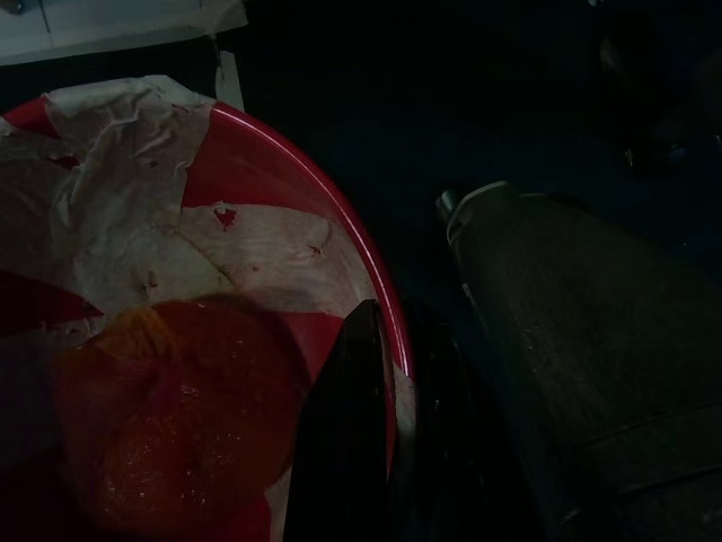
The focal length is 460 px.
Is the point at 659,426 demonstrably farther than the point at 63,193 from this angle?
No

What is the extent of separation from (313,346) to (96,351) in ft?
0.239

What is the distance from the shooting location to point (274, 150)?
0.108 meters

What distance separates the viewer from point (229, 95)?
1.835ft

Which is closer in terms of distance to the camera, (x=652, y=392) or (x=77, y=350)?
(x=652, y=392)

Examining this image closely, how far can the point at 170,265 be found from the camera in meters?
0.155

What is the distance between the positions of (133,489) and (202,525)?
0.080 feet

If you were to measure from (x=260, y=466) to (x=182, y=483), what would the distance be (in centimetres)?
2.4

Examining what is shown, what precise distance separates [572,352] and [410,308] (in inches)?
1.99

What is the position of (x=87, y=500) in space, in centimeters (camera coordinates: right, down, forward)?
(-8.9, 7.4, 14.6)

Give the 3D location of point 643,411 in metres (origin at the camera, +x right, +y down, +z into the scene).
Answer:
(0.058, 0.029, 0.095)

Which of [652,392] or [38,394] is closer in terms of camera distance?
[652,392]

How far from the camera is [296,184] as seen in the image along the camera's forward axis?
0.113 metres

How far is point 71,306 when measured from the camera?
152mm

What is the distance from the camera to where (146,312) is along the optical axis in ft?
0.512

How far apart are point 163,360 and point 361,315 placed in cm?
9.0

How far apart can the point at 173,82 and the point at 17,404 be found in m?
0.118

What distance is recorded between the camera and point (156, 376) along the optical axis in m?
0.147

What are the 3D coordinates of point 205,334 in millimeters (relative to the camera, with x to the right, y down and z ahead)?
(-53, 22, 153)

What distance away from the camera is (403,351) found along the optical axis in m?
0.082

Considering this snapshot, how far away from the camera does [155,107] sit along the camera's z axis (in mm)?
118
